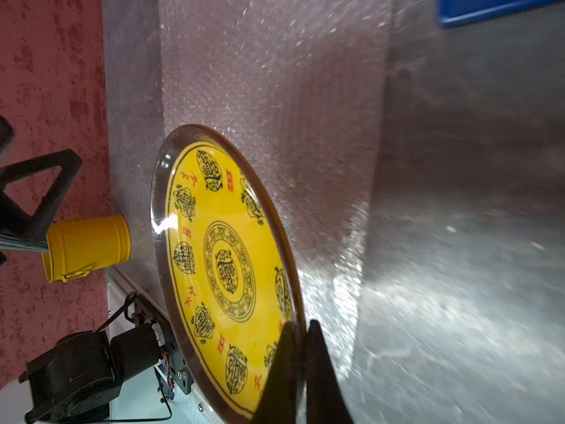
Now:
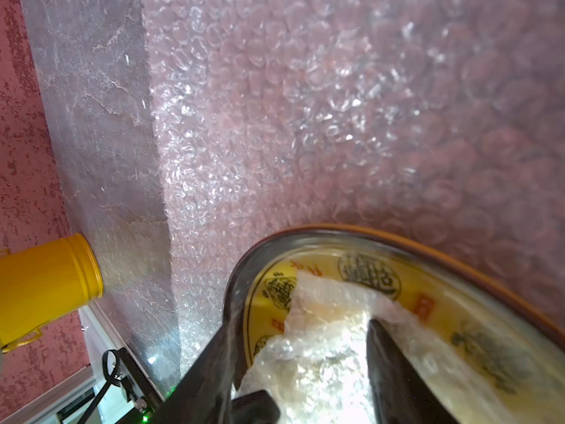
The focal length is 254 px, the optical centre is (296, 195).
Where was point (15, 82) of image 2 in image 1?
[93, 128]
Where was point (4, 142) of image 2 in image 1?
[81, 163]
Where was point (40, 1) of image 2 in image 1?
[117, 75]
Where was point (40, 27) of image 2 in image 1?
[115, 89]
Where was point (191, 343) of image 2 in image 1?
hidden
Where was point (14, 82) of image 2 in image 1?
[93, 127]
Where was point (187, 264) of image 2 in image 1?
hidden
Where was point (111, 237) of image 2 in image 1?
[140, 198]
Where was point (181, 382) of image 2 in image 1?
on the gripper
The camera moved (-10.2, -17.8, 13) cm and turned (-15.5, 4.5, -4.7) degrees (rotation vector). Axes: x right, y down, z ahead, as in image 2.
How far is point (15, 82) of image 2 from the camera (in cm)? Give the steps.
Match in image 1: (93, 128)
Lens distortion: small, but non-square pixels can throw off triangulation
Depth by eye ≈ 33.2 cm
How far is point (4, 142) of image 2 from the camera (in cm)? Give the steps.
Match in image 1: (81, 163)
Lens distortion: small
Without the rotation = (81, 163) rotated by (15.5, -4.5, 4.7) degrees = (29, 61)
Disparity in y = 61 - 142 = -81 px
Pixels from centre = 61 - 195 = -134 px
Depth = (focal length × move down - pixels from centre × move ahead) / disparity = (254 × (-17.8) - (-134) × 13) / (-81) = (-4521.2 - (-1742)) / (-81) = -2779.2 / (-81) = 34.3 cm
